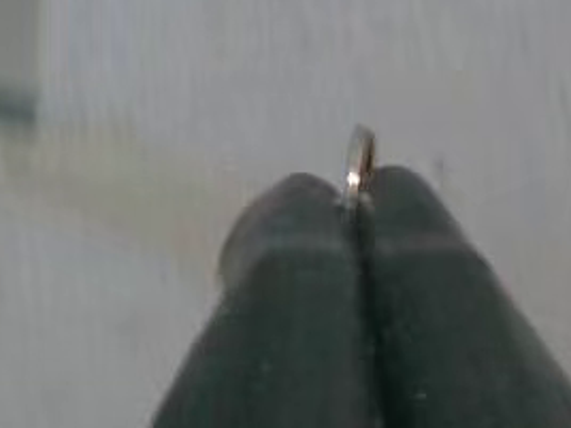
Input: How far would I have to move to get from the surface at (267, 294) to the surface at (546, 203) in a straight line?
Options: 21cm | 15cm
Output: 15cm
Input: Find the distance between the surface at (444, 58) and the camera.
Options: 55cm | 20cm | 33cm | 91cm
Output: 20cm
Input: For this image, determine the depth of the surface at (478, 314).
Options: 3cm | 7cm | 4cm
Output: 7cm
